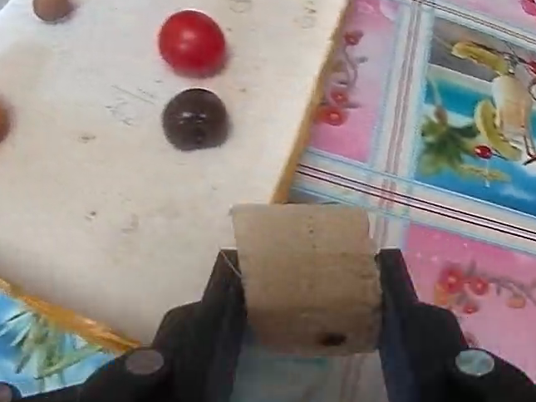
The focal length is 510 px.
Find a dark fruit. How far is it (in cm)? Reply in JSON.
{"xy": [194, 118], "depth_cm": 20.2}
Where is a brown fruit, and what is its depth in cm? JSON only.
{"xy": [53, 0], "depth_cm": 23.3}
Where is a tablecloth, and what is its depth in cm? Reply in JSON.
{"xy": [523, 292], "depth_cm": 20.1}
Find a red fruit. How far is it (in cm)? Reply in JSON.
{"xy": [192, 43], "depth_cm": 22.5}
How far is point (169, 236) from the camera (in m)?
0.189
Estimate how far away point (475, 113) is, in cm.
26.3
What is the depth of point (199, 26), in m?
0.227
